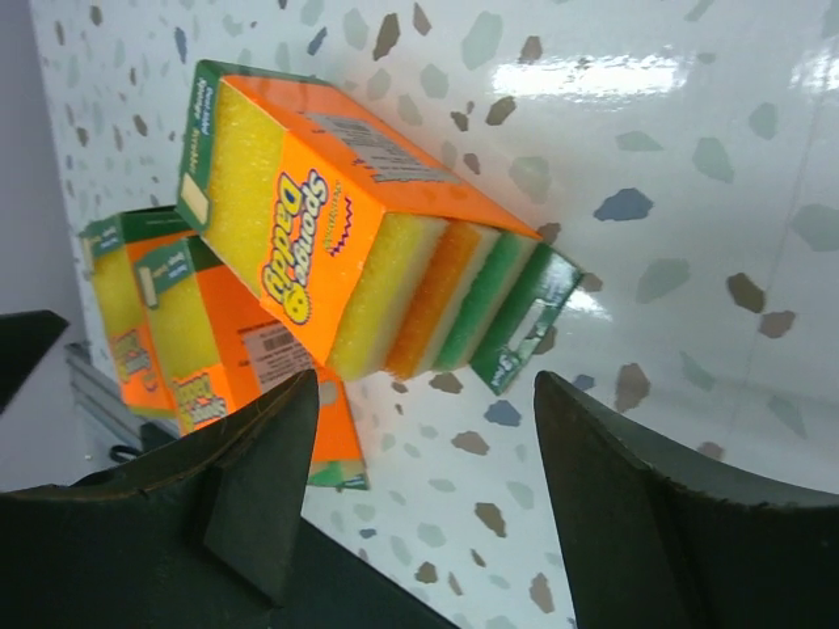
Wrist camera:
If motion from the sticker @ (278, 357)'s position to the orange pack @ (114, 241)'s position continued one more equal step, would it end up to the right or left of the orange pack @ (114, 241)? Answer in JSON.
Answer:
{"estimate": "left"}
Compared with the sticker @ (278, 357), which side edge of the frame is the orange pack @ (114, 241) farther from, left or right? Answer in JSON.
Answer:
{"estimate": "right"}
